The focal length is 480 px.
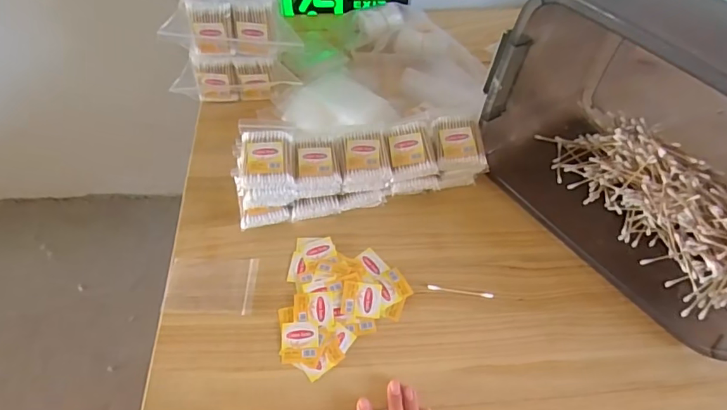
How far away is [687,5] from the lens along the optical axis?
0.531 meters

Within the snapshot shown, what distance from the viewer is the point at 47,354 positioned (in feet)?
3.382

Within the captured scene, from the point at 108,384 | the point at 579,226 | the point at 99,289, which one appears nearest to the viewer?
the point at 579,226

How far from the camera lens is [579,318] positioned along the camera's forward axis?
53.4cm

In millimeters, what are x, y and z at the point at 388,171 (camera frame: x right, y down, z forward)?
(29, -40, 573)

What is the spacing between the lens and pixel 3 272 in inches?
44.75

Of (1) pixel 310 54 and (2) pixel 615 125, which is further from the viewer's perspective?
(1) pixel 310 54

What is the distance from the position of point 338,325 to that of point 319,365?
46 millimetres

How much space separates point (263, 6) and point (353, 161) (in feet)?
0.788

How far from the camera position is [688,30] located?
1.763 ft

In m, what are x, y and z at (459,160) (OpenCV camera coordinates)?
(0.116, -0.053, 0.585)

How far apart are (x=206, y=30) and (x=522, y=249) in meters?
0.495

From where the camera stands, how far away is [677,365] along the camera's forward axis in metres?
0.504

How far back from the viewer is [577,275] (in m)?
0.567

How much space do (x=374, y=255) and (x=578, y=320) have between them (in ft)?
0.778

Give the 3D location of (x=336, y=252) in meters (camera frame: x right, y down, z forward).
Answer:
(-0.033, 0.057, 0.582)

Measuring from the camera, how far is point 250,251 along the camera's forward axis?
588 millimetres

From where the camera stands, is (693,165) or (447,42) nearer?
(693,165)

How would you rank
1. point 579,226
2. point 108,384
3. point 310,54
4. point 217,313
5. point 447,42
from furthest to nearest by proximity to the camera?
1. point 108,384
2. point 310,54
3. point 447,42
4. point 579,226
5. point 217,313

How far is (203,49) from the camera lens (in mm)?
656

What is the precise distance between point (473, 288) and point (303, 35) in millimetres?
577

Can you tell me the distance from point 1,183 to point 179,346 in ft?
4.659

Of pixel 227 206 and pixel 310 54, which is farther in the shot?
pixel 310 54
